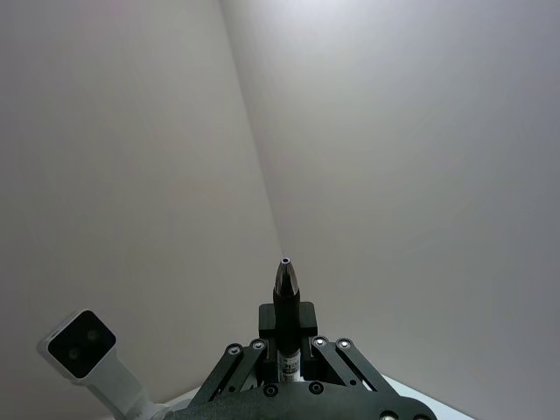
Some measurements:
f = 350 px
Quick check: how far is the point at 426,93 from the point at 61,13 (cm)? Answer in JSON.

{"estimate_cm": 70.3}

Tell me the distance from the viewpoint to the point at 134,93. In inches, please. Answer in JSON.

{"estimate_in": 29.4}

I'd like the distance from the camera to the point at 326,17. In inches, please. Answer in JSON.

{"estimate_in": 23.4}

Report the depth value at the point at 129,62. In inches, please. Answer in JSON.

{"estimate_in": 29.2}

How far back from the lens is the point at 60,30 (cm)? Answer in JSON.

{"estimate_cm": 67.7}

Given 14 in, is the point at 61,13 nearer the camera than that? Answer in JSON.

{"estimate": false}

